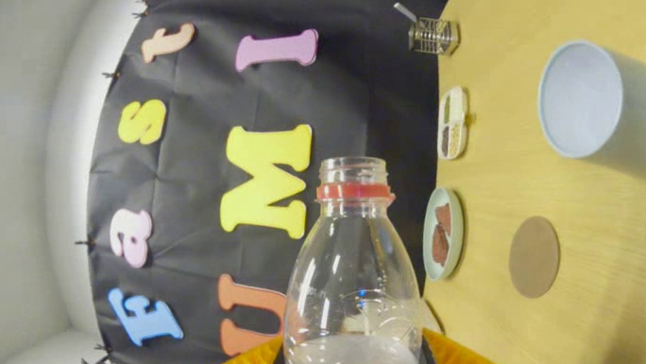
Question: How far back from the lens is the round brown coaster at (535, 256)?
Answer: 11.4 in, roughly.

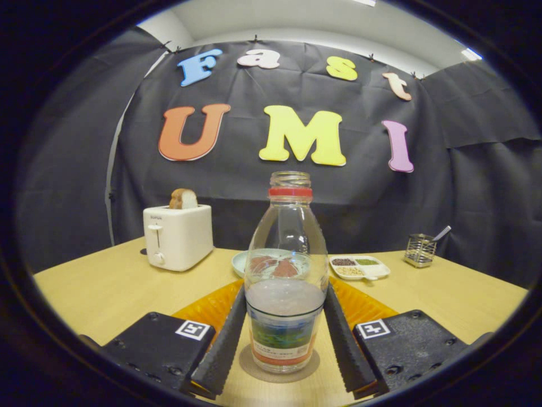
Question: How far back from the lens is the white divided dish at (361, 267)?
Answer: 16.2 in, roughly.

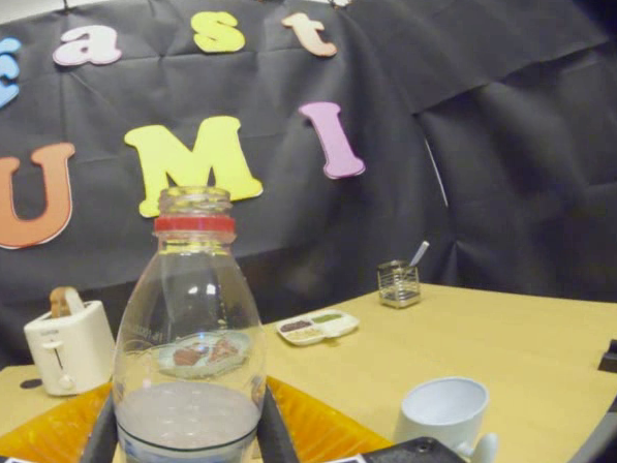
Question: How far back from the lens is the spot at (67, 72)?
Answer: 29.0 in, roughly.

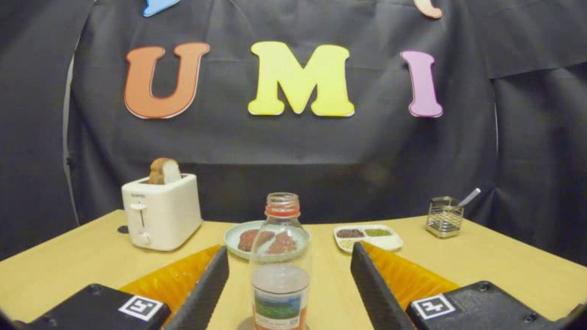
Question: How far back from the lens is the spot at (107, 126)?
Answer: 26.4 in, roughly.

